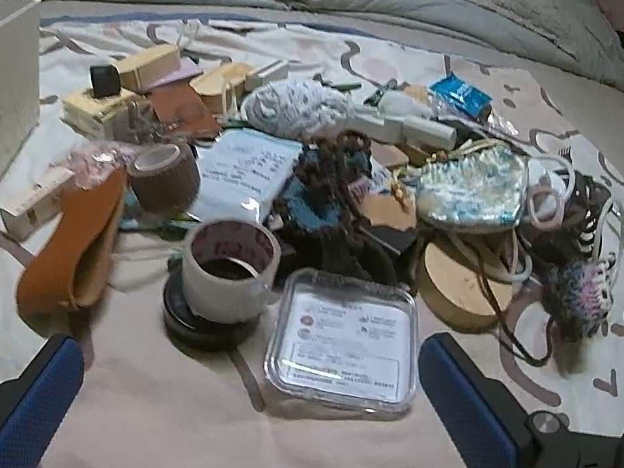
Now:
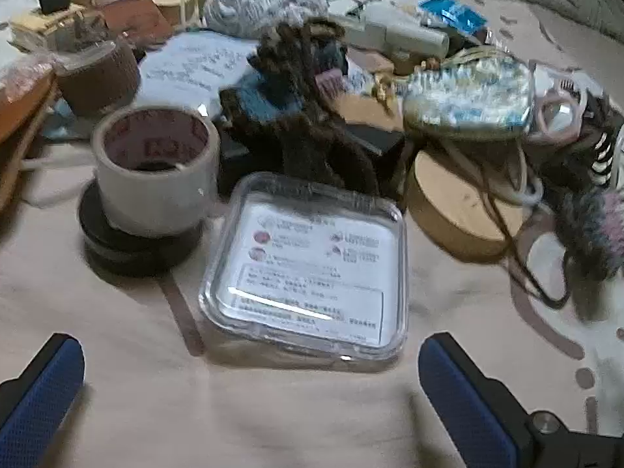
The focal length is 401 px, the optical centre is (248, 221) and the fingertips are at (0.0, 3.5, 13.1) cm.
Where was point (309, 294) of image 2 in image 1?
[344, 364]
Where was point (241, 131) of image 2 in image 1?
[290, 235]
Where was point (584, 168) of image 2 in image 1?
[571, 240]
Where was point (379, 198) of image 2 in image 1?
[396, 287]
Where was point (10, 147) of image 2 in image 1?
[100, 241]
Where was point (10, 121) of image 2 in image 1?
[98, 218]
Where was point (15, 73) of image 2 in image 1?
[80, 159]
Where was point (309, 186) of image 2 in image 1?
[342, 279]
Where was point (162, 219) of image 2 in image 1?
[238, 311]
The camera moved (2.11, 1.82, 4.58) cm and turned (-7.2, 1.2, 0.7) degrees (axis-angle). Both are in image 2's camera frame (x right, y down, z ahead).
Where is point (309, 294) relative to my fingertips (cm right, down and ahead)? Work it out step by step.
In image 1: (344, 364)
Lens distortion: too large to triangulate
Depth ≈ 14.1 cm
Right of the camera = (x - centre x) · depth / focal length = (309 - 248) · 14.1 / 401 = 2.1 cm
Down from the camera = (y - centre y) · depth / focal length = (294 - 221) · 14.1 / 401 = 2.6 cm
Offset = (right, down, depth) - fingertips = (2.1, 2.6, 14.1) - (0.0, 3.5, 13.1) = (2.1, -0.9, 1.0) cm
Would the fingertips close on that exact spot? maybe
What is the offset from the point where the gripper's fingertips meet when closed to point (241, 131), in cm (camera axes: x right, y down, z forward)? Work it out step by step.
In image 1: (290, 235)
Lens distortion: small
Corrected for the turn = (290, 235) rotated by (7.2, -1.2, -0.7) degrees = (282, 184)
Shift in y = 184 - 131 = 53 px
Pixels from centre = 184 - 221 = -37 px
Depth = (focal length · move down - pixels from centre · move ahead) / shift = (401 · 1.82 - (-37) · 4.58) / 53 = (729.82 - (-169.46)) / 53 = 899.28 / 53 = 17.0 cm
Right of the camera = (x - centre x) · depth / focal length = (241 - 248) · 17.0 / 401 = -0.3 cm
Down from the camera = (y - centre y) · depth / focal length = (131 - 221) · 17.0 / 401 = -3.8 cm
Offset = (right, down, depth) - fingertips = (-0.3, -3.8, 17.0) - (0.0, 3.5, 13.1) = (-0.3, -7.3, 3.9) cm
Would the fingertips close on that exact spot? no
